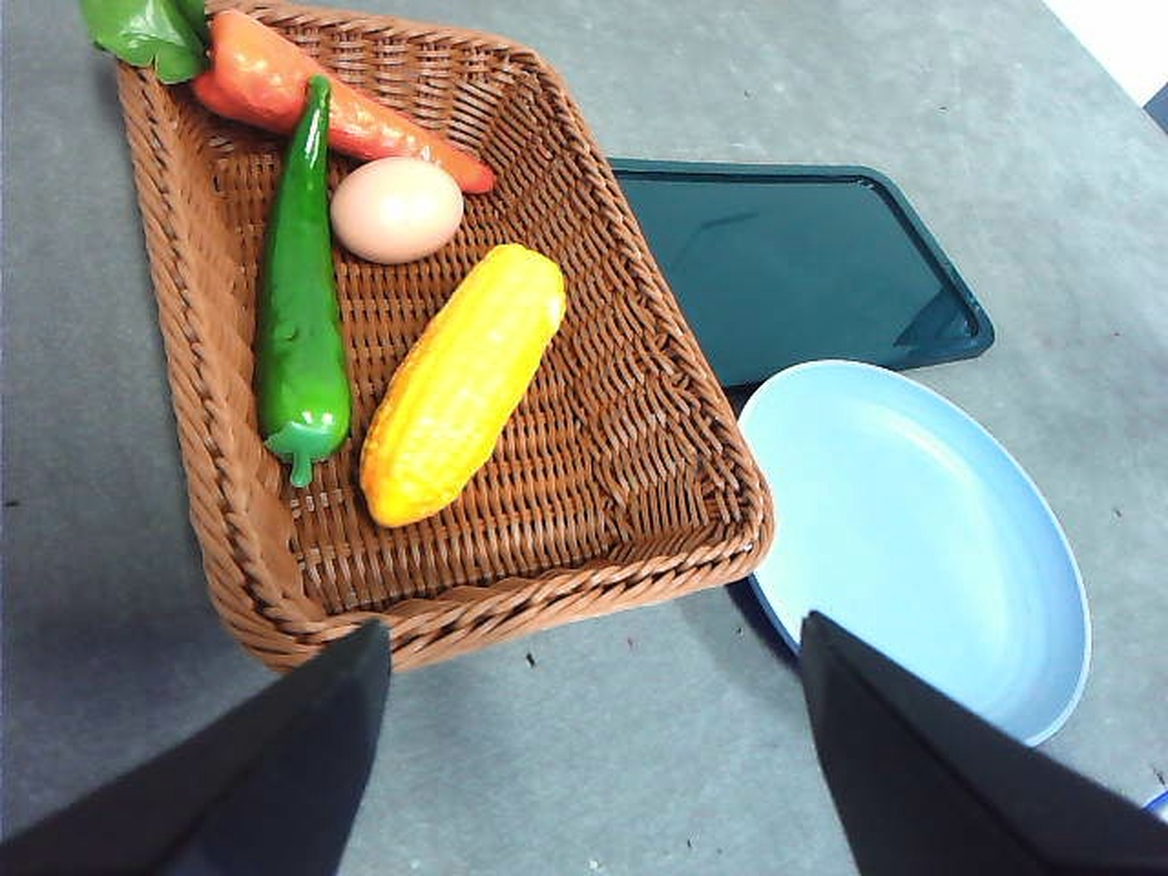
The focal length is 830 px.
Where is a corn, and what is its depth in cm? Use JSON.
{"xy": [448, 406], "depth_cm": 29.8}
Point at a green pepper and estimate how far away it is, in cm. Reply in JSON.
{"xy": [302, 375], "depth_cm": 29.4}
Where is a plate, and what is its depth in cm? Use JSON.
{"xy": [918, 537], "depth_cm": 43.2}
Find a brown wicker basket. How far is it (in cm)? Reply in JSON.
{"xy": [617, 497], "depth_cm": 35.4}
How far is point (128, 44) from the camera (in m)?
0.309
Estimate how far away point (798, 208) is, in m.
0.557
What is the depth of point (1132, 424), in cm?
57.4
